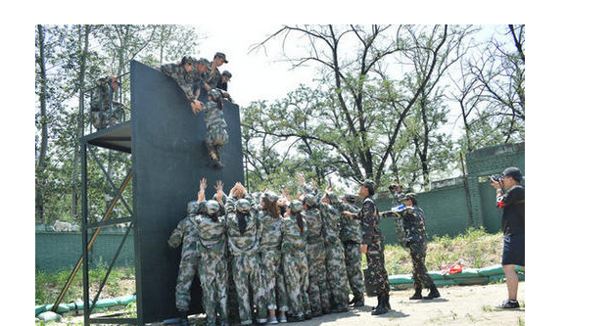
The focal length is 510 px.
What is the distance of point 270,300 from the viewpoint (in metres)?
7.49

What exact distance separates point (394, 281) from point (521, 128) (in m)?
16.5

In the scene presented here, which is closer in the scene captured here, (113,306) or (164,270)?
(164,270)

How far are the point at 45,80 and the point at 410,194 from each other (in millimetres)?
13129

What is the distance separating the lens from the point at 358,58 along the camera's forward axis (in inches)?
884

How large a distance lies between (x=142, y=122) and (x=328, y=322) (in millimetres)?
4112

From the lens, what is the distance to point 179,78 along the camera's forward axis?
8.60 meters

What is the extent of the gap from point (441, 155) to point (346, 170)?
5511 mm

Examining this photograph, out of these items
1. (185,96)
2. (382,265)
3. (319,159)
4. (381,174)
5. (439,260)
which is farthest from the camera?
(319,159)

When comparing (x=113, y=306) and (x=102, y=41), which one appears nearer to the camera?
(x=113, y=306)

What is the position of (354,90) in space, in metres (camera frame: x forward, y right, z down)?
(22.13, 2.09, -3.10)

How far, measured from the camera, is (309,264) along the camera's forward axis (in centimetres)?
829

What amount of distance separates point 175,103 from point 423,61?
16.2m

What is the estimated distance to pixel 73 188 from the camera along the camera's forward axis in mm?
17369

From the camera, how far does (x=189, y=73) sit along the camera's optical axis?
8.74 metres

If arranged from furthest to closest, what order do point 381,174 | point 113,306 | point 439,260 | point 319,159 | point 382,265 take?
point 319,159, point 381,174, point 439,260, point 113,306, point 382,265

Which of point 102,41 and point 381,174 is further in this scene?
point 381,174

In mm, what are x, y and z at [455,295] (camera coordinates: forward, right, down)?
(9522, 2787, 2461)

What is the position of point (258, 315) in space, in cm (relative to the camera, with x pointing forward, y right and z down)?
(742, -71, 226)

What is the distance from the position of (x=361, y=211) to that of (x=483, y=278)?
15.9 feet

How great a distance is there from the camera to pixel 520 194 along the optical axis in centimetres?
666

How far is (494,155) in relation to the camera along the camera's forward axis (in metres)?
17.9

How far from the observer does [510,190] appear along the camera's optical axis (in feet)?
22.0
